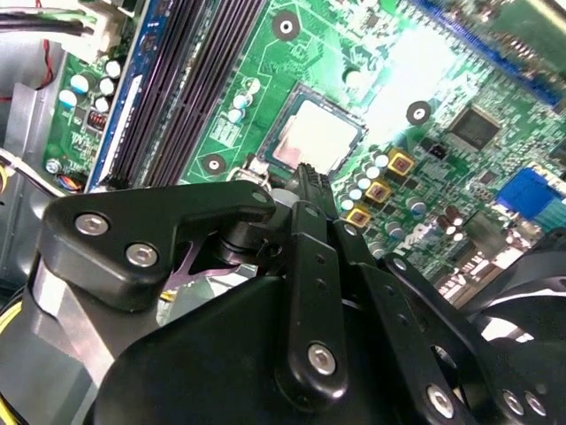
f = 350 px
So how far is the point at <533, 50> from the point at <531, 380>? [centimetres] roughly 11.6cm
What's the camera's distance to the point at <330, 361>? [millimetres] roughly 63mm
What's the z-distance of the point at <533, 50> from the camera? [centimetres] roughly 11.4cm
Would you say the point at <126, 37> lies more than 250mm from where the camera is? no
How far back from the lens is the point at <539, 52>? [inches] roughly 4.4in
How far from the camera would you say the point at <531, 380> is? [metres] roughly 0.128m
